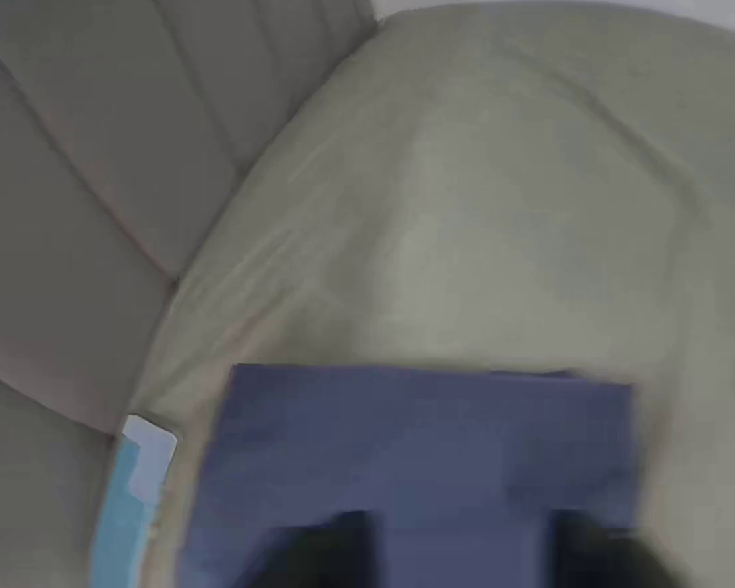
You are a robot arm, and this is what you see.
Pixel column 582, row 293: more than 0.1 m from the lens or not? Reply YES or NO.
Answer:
YES
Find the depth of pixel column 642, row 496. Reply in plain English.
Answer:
0.139 m.
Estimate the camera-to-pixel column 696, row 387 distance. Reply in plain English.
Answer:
I'd say 0.157 m.
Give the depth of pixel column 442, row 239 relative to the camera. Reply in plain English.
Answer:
Close to 0.278 m.
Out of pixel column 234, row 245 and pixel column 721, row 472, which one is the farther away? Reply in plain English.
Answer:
It's pixel column 234, row 245.
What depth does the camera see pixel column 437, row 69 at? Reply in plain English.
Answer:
The camera is 0.470 m from pixel column 437, row 69.
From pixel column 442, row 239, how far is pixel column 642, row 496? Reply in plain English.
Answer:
Roughly 0.217 m.
